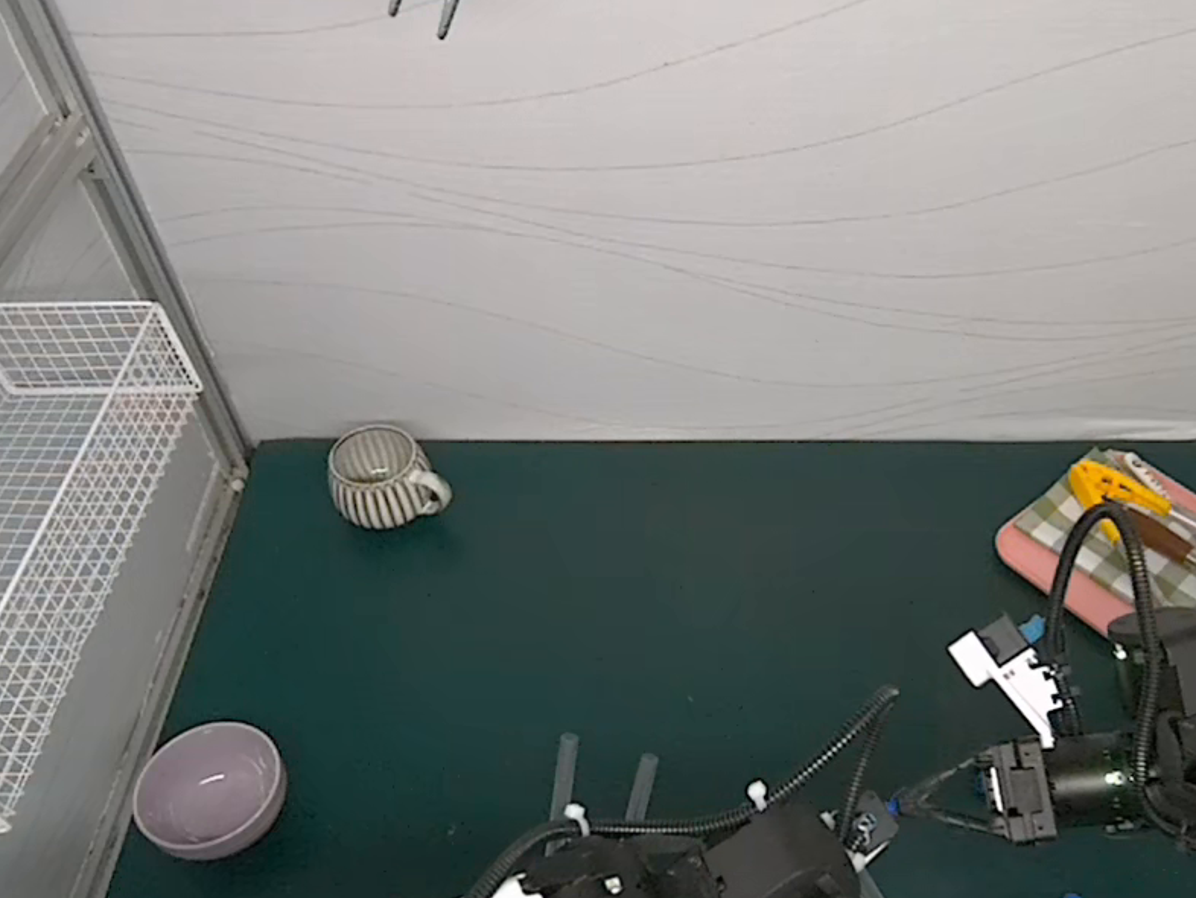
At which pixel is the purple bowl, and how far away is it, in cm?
(215, 790), 93.8 cm
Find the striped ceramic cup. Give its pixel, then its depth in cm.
(382, 481), 110.5 cm
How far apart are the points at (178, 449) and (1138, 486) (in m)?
0.91
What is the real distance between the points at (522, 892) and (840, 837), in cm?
20.3
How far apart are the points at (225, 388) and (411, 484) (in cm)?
25.4
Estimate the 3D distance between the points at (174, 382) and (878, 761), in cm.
55.7
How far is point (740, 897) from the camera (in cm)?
55.3
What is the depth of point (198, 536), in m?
1.20
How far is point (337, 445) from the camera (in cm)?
112.9
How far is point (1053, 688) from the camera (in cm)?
73.5
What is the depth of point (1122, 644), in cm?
67.7
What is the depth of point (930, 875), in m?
0.91
